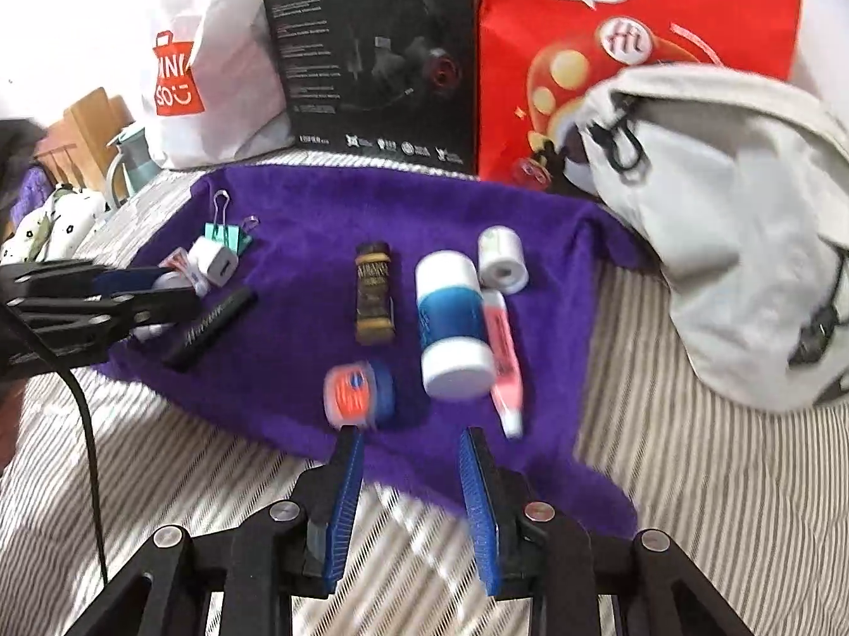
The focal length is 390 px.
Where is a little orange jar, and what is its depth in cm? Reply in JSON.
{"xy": [357, 392], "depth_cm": 18.6}
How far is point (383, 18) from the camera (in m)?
0.237
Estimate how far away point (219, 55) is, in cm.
26.8
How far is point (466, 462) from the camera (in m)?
0.105
